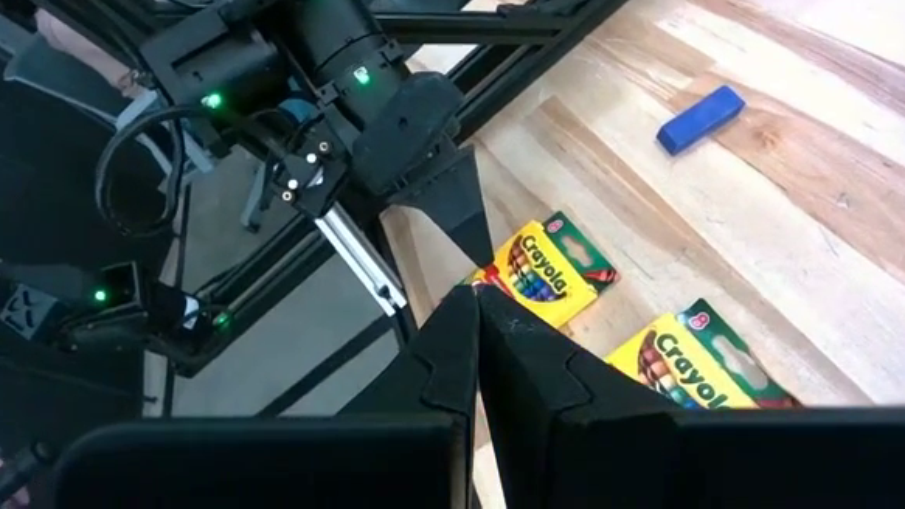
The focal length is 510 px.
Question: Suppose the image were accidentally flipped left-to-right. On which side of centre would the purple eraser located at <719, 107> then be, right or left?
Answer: left

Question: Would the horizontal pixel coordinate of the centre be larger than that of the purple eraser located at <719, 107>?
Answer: no

